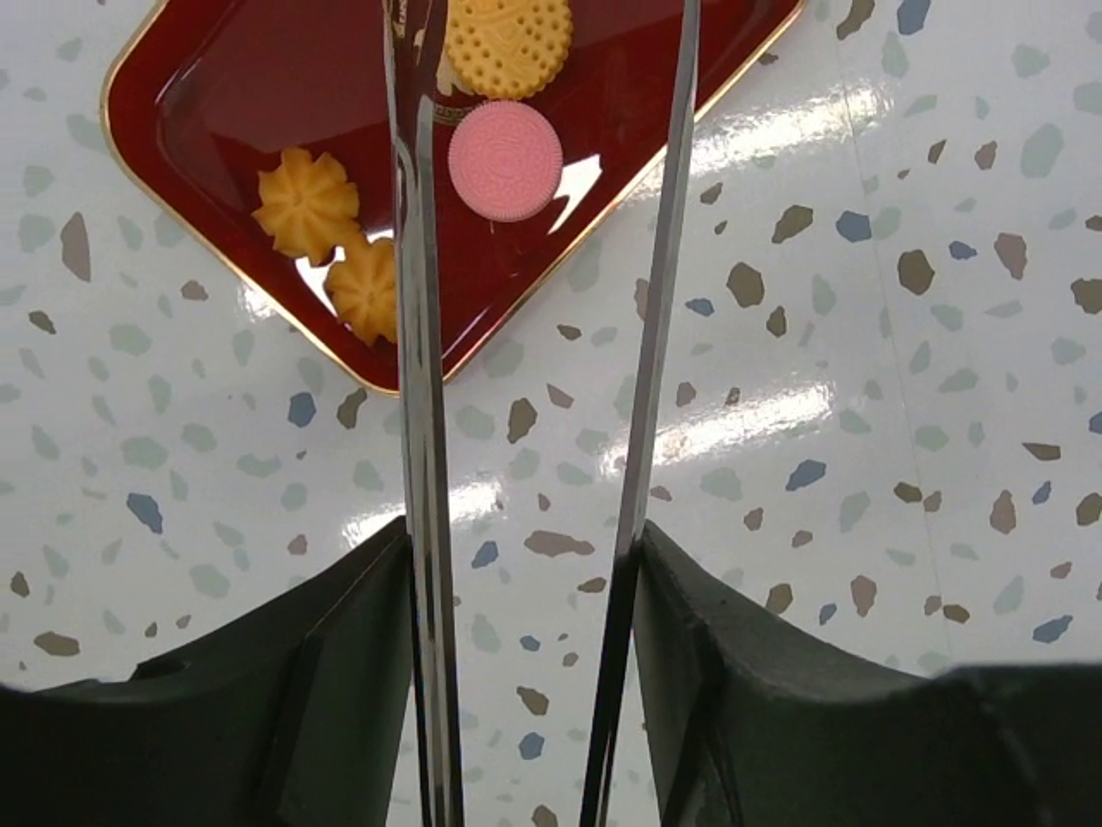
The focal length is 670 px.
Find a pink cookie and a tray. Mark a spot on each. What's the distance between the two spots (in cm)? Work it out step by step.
Pink cookie: pixel (505, 159), depth: about 25.9 cm
Tray: pixel (207, 87), depth: about 26.1 cm
Gap in the image plane: about 12.1 cm
Depth gap = 26.1 - 25.9 = 0.2 cm
Distance = sqrt(gap in the image plane^2 + depth gap^2) = sqrt(12.1^2 + 0.2^2) = 12.1 cm
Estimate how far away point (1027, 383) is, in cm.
28.9
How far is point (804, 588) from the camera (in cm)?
31.1
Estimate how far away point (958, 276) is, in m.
0.279
